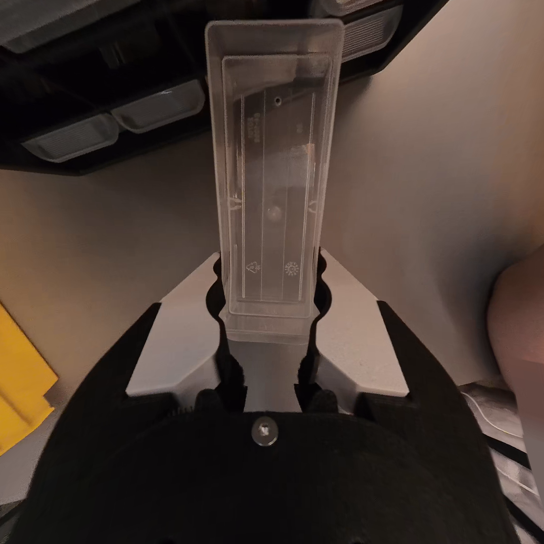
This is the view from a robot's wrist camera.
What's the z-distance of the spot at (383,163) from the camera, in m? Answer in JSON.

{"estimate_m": 0.204}

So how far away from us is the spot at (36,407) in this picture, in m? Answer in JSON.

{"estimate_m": 0.235}

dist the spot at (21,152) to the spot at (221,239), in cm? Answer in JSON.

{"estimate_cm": 13.9}

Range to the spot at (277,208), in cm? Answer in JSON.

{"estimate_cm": 14.0}

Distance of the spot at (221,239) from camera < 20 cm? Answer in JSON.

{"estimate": true}

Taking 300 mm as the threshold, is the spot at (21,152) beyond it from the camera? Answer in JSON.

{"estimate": false}

